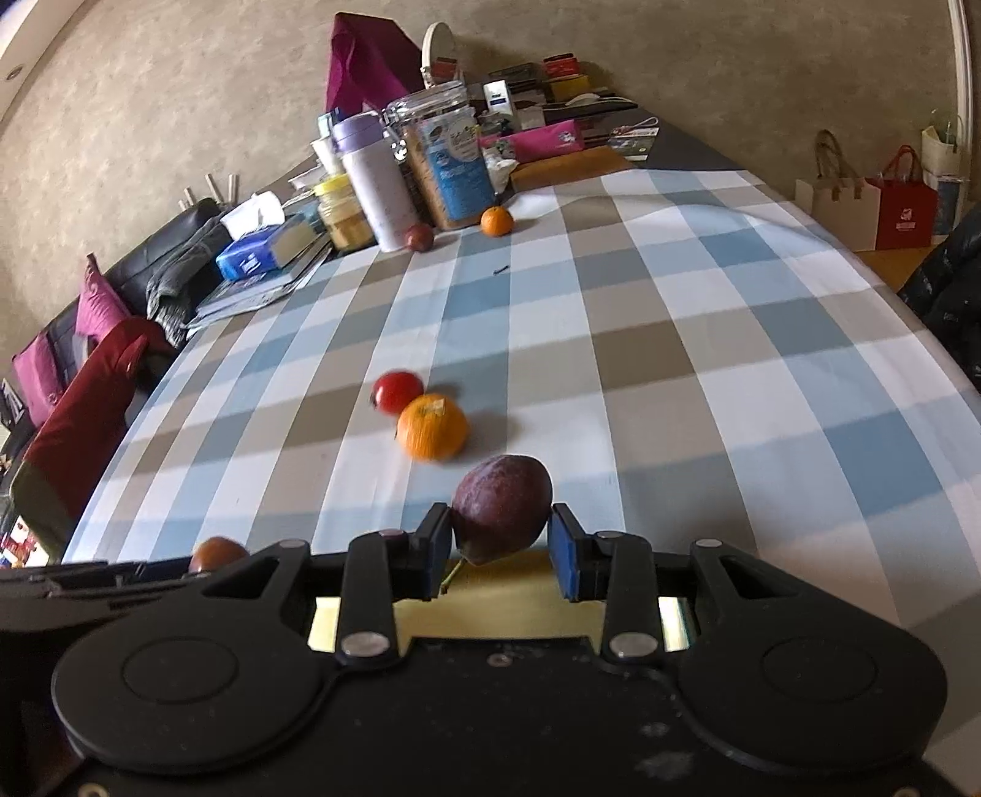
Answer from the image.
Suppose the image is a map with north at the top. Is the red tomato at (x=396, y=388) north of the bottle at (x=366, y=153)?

no

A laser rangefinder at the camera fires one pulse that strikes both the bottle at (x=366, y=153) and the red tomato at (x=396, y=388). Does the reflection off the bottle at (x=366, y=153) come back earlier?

no

